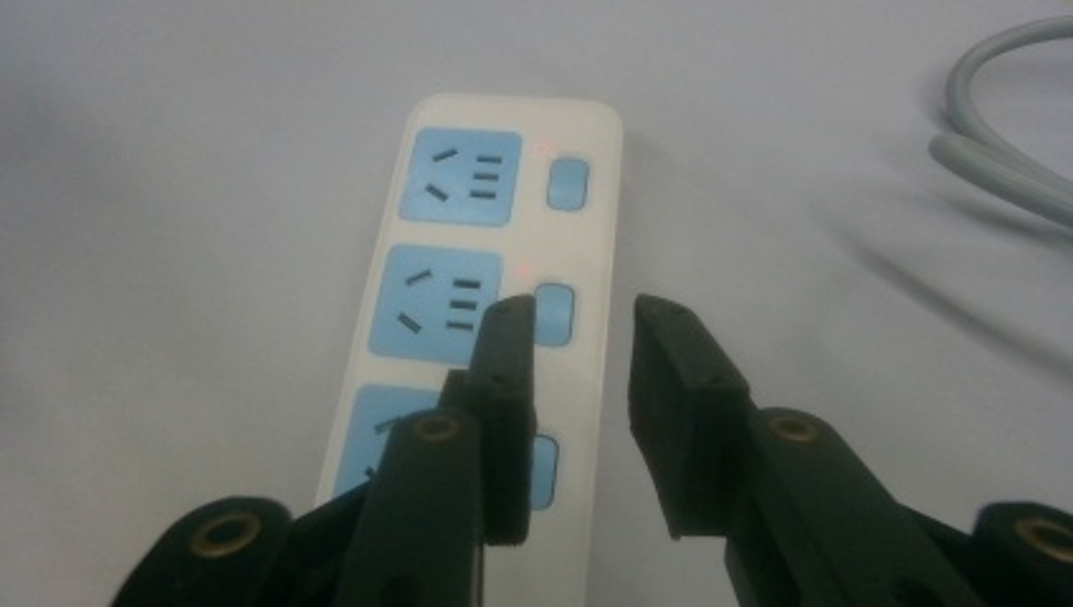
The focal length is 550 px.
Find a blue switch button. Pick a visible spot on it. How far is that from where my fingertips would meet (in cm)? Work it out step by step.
Where the fingertips would meet: pixel (579, 335), depth ≈ 11.2 cm
Blue switch button: pixel (552, 294), depth ≈ 15.6 cm
Forward = object depth − fingertip depth = 15.6 − 11.2 = 4.4 cm
Right of the fingertips ≈ -0.4 cm
Down from the fingertips ≈ -0.9 cm
Distance = √(forward² + right² + down²) = √(4.4² + (-0.4)² + (-0.9)²) = 4.5 cm
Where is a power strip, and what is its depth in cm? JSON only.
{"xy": [497, 231], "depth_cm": 16.4}
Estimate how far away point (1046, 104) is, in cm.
20.2
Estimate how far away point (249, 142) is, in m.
0.218
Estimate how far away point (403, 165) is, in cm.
17.5
